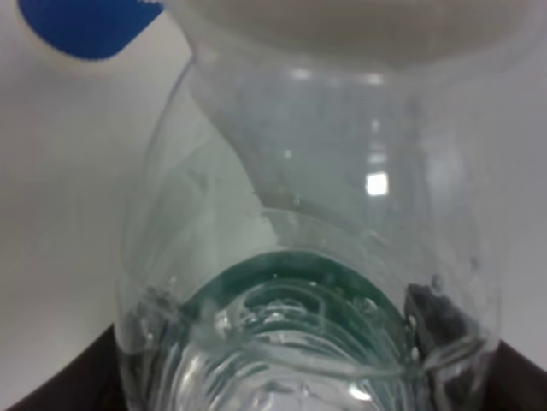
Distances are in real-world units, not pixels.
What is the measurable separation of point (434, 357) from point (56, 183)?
7.37 inches

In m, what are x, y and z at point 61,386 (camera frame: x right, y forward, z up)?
(-0.033, 0.081, -0.028)

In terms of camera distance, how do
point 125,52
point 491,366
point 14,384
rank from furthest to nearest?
point 125,52 > point 14,384 > point 491,366

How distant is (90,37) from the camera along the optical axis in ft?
0.855

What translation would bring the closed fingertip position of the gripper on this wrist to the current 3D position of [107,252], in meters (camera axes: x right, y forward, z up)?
(-0.079, 0.117, 0.009)

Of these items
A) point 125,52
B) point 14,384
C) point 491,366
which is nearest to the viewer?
point 491,366

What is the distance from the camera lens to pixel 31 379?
7.81 inches

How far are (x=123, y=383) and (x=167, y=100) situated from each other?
22.6 centimetres

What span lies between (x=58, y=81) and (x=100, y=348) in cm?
19.6

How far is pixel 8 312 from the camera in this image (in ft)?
0.666

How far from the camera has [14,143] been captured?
0.227m

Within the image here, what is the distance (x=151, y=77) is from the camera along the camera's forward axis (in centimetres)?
29.2

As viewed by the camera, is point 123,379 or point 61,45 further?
point 61,45

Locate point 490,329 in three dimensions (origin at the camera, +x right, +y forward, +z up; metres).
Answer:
(0.116, 0.284, -0.066)

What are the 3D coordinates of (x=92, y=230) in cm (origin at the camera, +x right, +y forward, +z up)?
(-8.3, 23.7, -1.1)

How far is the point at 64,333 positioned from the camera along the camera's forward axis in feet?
0.697

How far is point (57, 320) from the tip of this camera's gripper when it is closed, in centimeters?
13.1

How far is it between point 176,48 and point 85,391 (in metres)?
0.260

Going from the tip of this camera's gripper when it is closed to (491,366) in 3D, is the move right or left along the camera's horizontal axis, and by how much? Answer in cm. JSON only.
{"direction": "right", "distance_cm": 3.3}

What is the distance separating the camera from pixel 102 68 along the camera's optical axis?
272mm

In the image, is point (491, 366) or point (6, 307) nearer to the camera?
point (491, 366)

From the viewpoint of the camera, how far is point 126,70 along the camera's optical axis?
28.2cm

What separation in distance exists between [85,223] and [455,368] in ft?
0.609

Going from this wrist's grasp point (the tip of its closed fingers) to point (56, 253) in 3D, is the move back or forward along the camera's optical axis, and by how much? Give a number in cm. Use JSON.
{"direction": "forward", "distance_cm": 10.3}

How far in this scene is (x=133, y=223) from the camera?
249 mm

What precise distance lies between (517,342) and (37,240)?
0.244m

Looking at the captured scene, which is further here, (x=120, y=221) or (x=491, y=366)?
(x=120, y=221)
